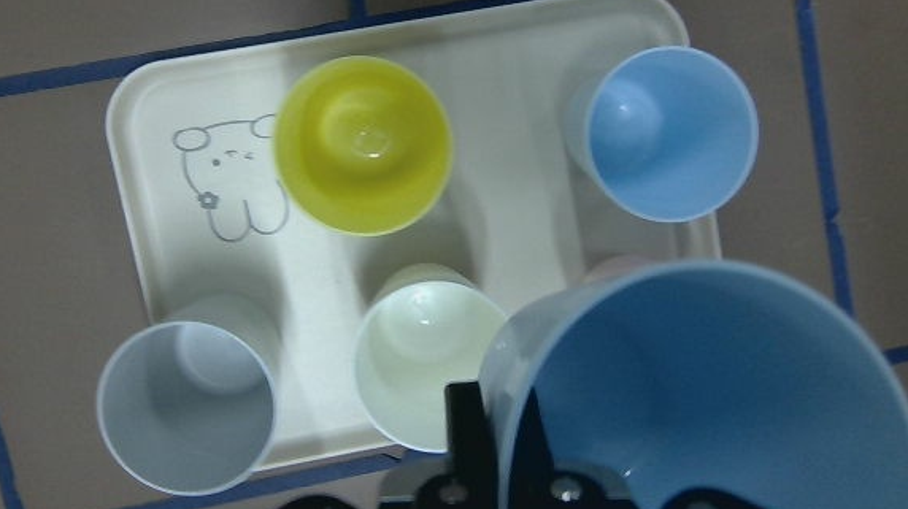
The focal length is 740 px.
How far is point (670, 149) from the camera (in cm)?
36.6
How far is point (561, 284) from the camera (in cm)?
40.7
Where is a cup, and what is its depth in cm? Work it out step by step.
Pixel: (184, 395)
Edge pixels: (97, 394), (273, 394)
Size in the image = 273 - 97 = 176 px
True size ≈ 8.2 cm
Depth = focal length * true size / size in the image = 740 * 8.2 / 176 = 34.5 cm
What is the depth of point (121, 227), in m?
0.40
